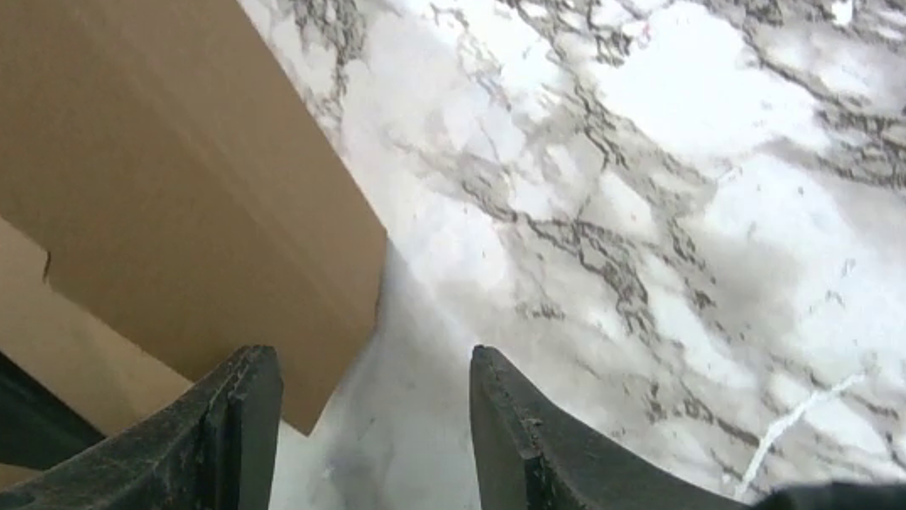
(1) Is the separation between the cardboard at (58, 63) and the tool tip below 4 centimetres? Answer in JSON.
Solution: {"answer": false}
